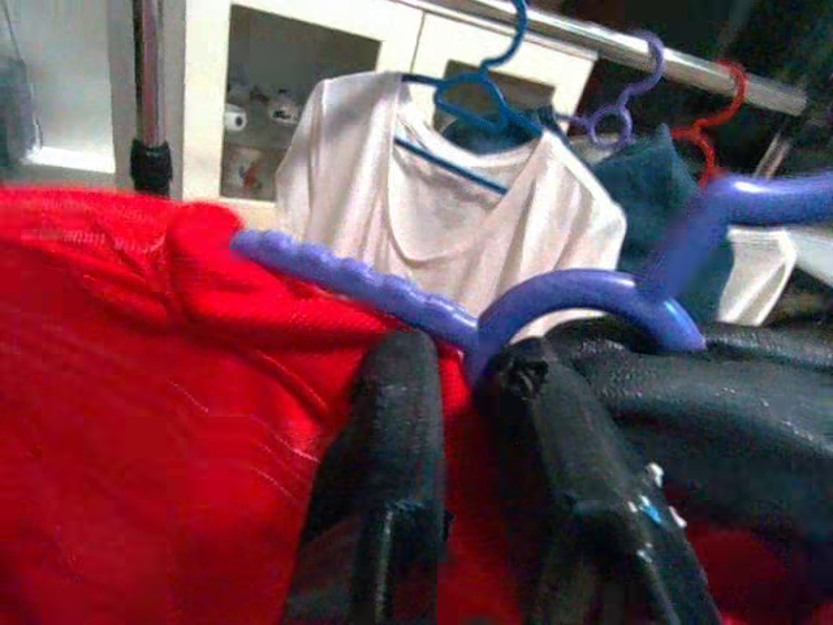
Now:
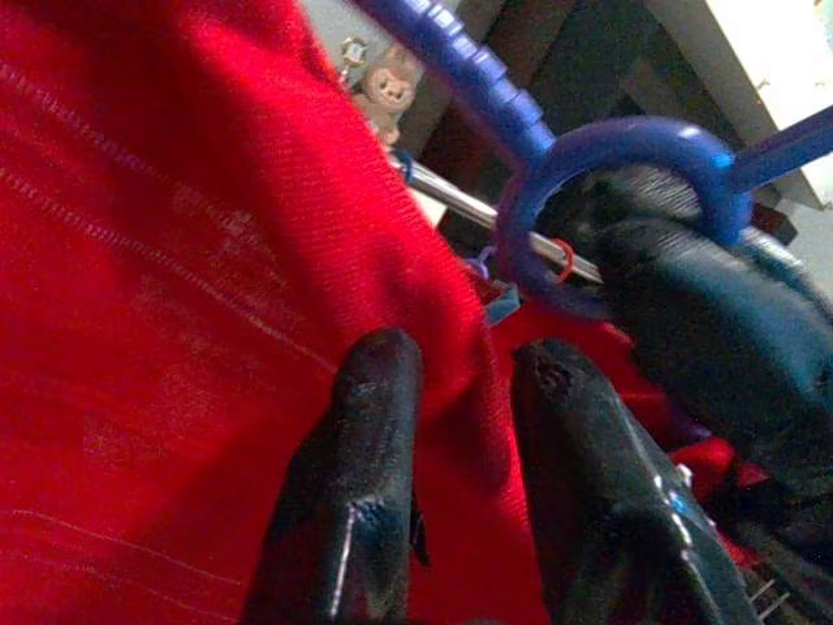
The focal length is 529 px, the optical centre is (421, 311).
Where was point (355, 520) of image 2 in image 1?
on the gripper
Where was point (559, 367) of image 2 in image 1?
on the gripper
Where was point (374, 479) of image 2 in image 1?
on the gripper
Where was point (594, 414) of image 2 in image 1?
on the gripper
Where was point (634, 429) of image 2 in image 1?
on the gripper
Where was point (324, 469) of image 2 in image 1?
on the gripper
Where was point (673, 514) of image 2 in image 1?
on the gripper
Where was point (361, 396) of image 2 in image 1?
on the gripper
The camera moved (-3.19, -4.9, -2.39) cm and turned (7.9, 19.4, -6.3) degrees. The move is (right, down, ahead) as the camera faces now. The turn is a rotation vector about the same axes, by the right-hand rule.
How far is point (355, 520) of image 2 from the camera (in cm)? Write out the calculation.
Match in image 1: it moves with the camera, so can't triangulate
Estimated depth ~ 5.8 cm
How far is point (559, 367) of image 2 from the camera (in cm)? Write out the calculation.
Match in image 1: it moves with the camera, so can't triangulate
Estimated depth ~ 7.9 cm
